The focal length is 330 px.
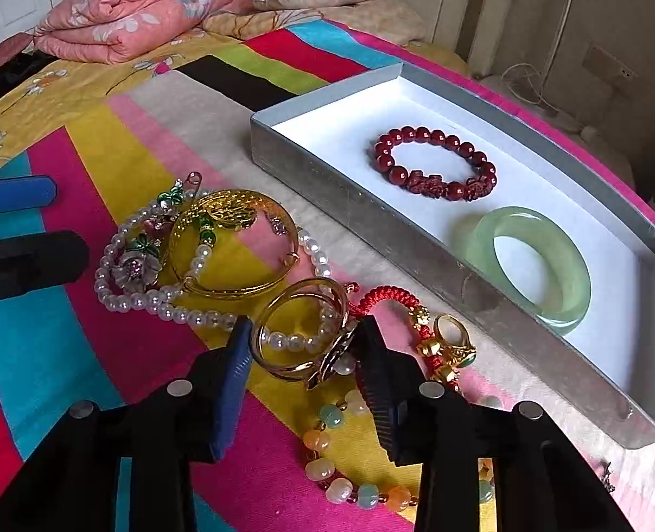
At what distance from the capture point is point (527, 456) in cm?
5.5

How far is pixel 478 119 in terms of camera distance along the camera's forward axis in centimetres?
23.6

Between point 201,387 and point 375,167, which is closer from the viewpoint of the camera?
point 201,387

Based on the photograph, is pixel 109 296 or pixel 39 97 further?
pixel 39 97

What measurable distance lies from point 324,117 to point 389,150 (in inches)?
2.09

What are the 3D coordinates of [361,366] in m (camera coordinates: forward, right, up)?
(0.109, 0.011, -0.034)

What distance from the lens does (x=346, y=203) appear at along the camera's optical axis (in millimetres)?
156

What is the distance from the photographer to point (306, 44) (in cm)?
33.3

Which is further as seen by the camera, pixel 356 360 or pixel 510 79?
pixel 510 79

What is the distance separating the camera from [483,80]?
750 mm

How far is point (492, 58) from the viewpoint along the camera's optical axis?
0.767 m

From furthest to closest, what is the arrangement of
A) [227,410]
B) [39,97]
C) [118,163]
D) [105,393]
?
[39,97], [118,163], [105,393], [227,410]

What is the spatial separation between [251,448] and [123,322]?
0.256 ft

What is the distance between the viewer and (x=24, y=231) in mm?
147

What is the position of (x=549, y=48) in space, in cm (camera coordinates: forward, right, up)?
(62.9, 63.9, 58.6)

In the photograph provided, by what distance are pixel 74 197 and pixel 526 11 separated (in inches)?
43.11

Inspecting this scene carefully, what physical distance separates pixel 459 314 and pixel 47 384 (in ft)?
0.634

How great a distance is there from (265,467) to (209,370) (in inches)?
1.89

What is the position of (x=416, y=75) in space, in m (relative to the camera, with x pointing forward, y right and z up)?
(0.250, 0.080, 0.163)

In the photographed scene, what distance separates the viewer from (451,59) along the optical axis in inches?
30.54

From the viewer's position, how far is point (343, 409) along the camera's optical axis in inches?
4.56

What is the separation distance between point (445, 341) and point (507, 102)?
0.319m

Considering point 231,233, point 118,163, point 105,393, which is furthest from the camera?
point 118,163
